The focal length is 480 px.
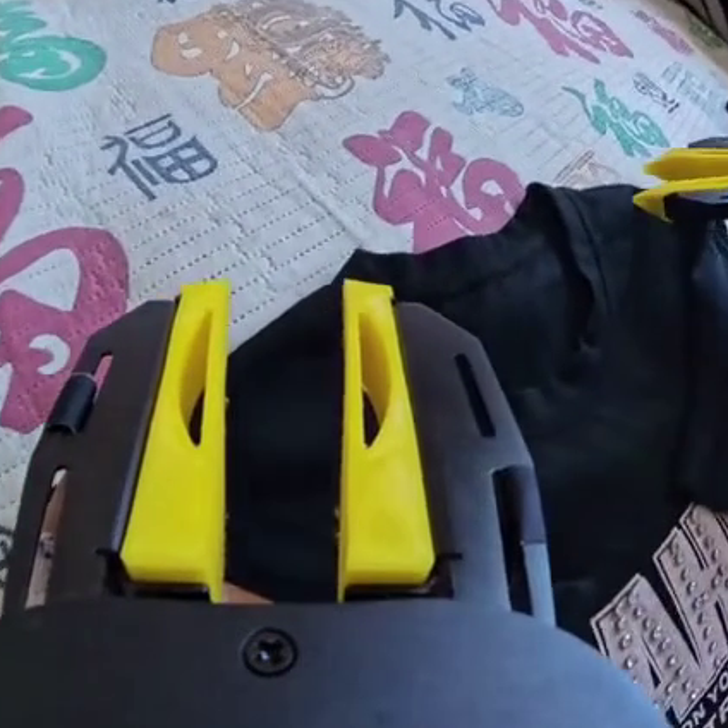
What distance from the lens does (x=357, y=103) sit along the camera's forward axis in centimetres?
35.1

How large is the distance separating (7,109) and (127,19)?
0.179 m

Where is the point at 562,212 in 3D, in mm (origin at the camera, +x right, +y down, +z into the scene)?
(149, -105, 332)

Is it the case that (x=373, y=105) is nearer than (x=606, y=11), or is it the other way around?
(x=373, y=105)

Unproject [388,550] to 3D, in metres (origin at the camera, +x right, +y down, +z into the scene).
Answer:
(0.004, 0.028, 0.070)

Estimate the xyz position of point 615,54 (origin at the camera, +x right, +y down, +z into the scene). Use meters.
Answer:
(0.358, -0.388, 0.518)

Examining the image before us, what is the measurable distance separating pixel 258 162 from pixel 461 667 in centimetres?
31.7

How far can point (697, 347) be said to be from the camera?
32.3 cm

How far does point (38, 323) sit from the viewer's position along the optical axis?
0.219m

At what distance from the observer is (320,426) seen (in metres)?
0.233

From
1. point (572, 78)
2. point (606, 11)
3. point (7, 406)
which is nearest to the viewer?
point (7, 406)

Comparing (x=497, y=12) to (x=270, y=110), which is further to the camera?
(x=497, y=12)

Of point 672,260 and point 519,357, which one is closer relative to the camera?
point 519,357

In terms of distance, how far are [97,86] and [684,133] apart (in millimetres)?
634

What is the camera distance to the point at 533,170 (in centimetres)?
36.8

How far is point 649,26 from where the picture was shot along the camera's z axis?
2.076ft

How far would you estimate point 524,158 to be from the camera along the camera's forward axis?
37.2cm

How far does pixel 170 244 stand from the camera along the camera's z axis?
26.3 centimetres

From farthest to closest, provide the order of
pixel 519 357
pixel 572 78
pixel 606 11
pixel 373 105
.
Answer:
1. pixel 606 11
2. pixel 572 78
3. pixel 373 105
4. pixel 519 357

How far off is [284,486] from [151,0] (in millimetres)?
471

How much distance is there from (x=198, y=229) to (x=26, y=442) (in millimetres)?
158

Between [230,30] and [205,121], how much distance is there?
14.0 centimetres

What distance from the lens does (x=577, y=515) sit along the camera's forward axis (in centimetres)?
25.7
